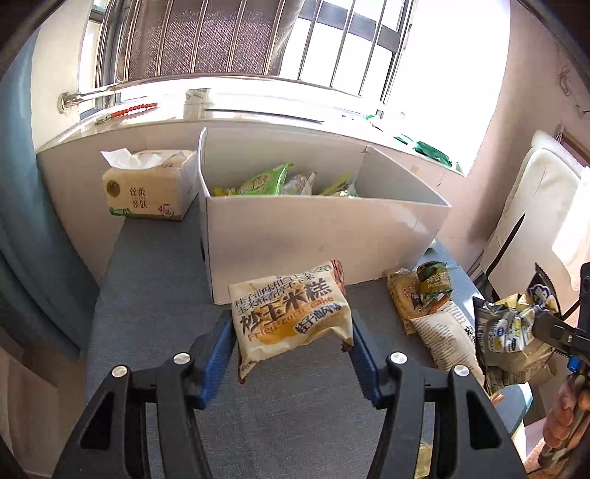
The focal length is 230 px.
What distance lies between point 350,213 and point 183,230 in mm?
220

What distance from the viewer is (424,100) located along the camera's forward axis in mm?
638

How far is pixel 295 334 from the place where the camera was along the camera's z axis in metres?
0.10

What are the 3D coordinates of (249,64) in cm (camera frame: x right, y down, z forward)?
(-14.2, -65.6, 56.1)

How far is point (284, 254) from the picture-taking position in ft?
0.63

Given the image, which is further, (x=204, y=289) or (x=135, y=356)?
(x=204, y=289)

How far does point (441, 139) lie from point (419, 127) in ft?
0.44

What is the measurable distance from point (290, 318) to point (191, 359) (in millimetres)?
49

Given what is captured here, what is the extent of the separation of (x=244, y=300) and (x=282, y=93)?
92.8cm

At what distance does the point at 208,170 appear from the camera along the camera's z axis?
0.31 m

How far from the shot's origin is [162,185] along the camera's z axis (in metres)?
0.25

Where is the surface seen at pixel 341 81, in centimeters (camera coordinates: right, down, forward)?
(19.3, -66.4, 66.2)

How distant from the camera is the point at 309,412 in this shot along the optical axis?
15.4 cm

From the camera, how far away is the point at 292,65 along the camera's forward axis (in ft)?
1.97

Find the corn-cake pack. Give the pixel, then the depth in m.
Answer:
[291, 313], 0.105 m

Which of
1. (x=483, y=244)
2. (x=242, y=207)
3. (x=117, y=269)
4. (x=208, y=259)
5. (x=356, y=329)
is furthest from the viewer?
(x=483, y=244)

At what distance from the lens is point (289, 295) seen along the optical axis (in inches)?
4.41

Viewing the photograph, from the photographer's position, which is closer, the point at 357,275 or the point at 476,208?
the point at 357,275
